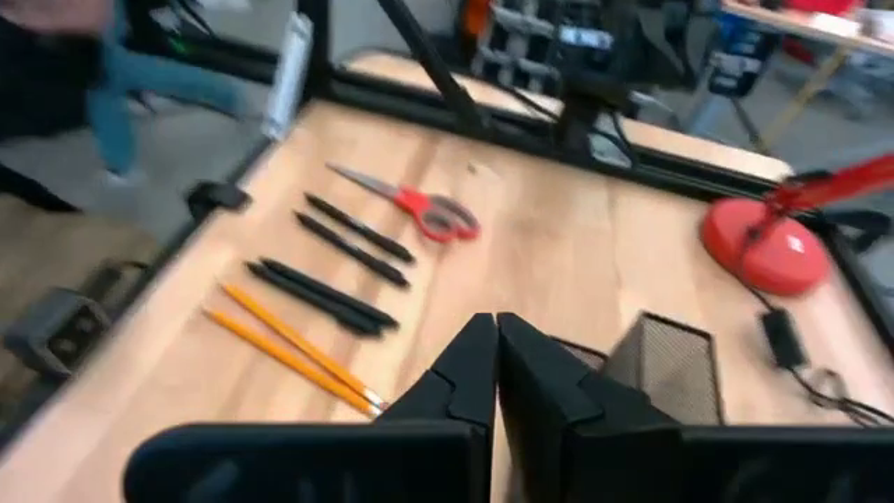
<question>How far in the gripper's pointing direction does the orange pencil at (x=281, y=355) lie beyond the fingertips (cm)? Tell me briefly.</question>
<answer>21.2 centimetres from the fingertips.</answer>
<question>Need to align with the orange pencil at (x=281, y=355): what's my horizontal and vertical correction (cm)? Tell me briefly.</question>
<answer>Just 14.6 centimetres to the left and 14.9 centimetres down.</answer>
<question>How far away is the black pen at (x=377, y=266) from the hand's fingertips (cm)? Tell me briefly.</question>
<answer>33.8 centimetres.</answer>
<question>Quick one: is the red-handled scissors at (x=444, y=221) leftward of the tool tip? (Y/N)</question>
<answer>Y</answer>
<question>Along the gripper's pointing direction, how far is the fingertip plane from the red-handled scissors at (x=444, y=221) (cm)? Tell me briefly.</question>
<answer>37.3 centimetres or so.</answer>
